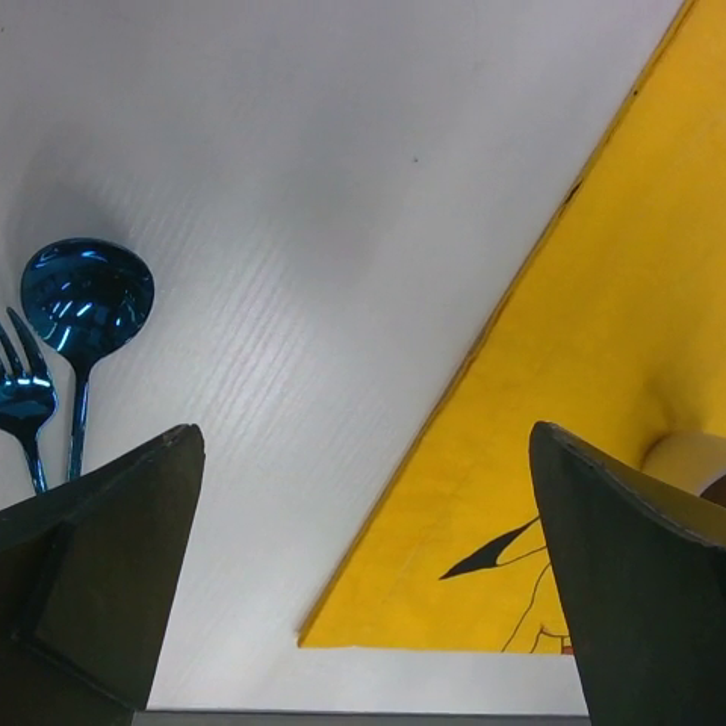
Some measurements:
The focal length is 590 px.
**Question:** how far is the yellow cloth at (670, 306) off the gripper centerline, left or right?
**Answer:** Right by 16.9 cm.

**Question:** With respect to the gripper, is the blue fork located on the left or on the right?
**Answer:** Left.

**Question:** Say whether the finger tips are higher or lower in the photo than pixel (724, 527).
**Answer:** Higher.

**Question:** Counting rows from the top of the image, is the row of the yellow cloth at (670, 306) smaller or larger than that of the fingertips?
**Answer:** Smaller.

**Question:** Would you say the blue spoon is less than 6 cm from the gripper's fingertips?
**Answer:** No.

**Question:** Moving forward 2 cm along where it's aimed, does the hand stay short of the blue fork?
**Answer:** Yes.

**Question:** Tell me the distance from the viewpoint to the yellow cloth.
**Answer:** Approximately 32.5 cm.

